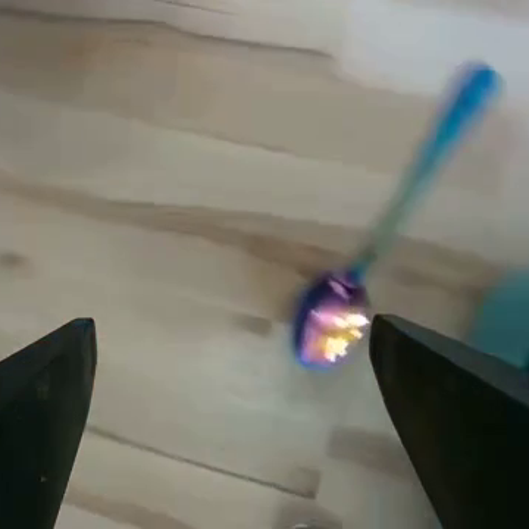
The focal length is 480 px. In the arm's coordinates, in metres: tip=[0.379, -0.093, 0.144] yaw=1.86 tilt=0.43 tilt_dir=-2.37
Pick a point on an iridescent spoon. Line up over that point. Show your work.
Iridescent spoon: at (331, 319)
Going straight down, the gripper lands at: (278, 299)
Gap right in the picture ~ 0.028 m
Gap up in the picture ~ -0.008 m
Picture right, in the arm's axes = (cos(yaw), sin(yaw)) = (cos(1.86), sin(1.86)) = (-0.285, 0.958)
Picture up, in the arm's axes = (-sin(yaw), cos(yaw)) = (-0.958, -0.285)
Move = gap right * picture right + gap up * picture up = 0.028 * (-0.285, 0.958) + (-0.008) * (-0.958, -0.285) = (0.000, 0.029) m
Target = tip + move = (0.379, -0.093) + (0.000, 0.029) = (0.379, -0.064) m
Distance to move = sqrt(0.000**2 + 0.029**2) = 0.029 m
Lined up already (within 0.02 m)? 0.029 >= 0.02, so no
